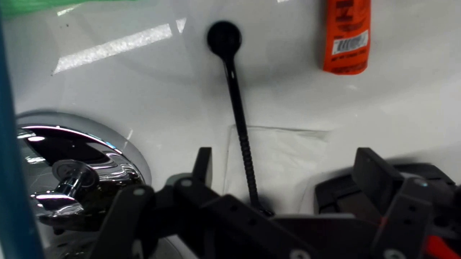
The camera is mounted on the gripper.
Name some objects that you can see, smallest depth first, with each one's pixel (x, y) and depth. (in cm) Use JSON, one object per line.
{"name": "blue pole", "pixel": [19, 239], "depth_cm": 6.9}
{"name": "orange bottle", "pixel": [348, 41], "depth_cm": 16.0}
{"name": "black plastic object", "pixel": [224, 39], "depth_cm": 16.4}
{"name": "shiny metal pot lid", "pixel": [75, 167], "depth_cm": 21.1}
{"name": "white paper napkin", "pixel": [284, 160], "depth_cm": 23.1}

